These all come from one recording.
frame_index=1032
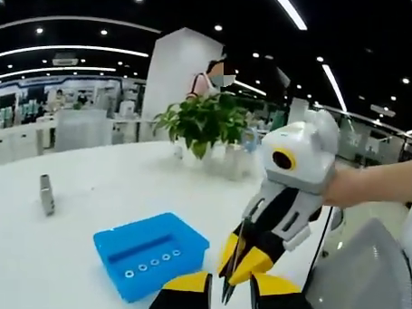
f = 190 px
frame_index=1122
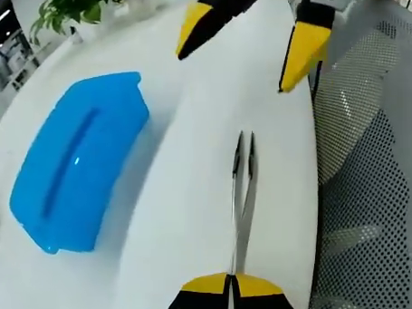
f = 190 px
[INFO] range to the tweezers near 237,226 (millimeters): 129
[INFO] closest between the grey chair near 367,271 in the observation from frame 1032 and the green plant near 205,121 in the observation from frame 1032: grey chair
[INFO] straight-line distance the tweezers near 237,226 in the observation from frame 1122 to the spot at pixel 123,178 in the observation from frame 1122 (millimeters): 111
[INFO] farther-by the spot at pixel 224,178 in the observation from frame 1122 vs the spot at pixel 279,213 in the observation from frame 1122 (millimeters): 22
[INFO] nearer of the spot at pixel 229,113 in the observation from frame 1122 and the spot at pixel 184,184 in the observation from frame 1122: spot at pixel 184,184 in the observation from frame 1122
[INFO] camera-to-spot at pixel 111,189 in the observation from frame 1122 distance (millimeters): 158
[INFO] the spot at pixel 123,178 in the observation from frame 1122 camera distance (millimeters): 166
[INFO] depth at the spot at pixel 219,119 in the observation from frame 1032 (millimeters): 729
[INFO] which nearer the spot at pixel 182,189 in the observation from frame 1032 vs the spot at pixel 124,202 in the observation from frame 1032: spot at pixel 124,202 in the observation from frame 1032
